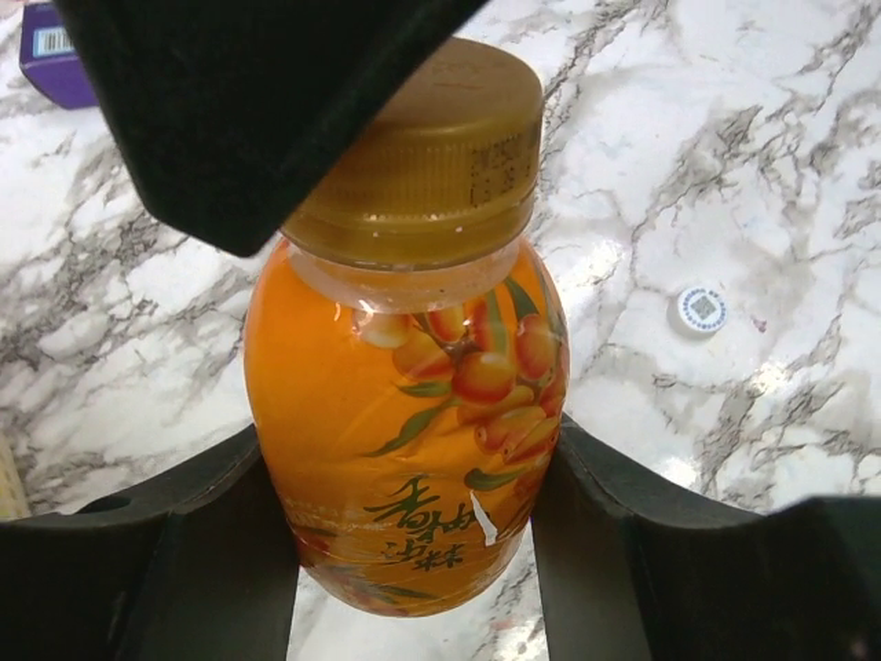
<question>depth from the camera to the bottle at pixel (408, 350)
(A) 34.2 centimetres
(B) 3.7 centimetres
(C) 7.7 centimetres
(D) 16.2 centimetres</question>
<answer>C</answer>
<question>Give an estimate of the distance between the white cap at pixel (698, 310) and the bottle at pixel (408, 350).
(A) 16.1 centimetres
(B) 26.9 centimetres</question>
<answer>B</answer>
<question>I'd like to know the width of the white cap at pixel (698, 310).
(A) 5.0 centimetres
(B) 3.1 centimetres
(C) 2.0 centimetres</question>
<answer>B</answer>
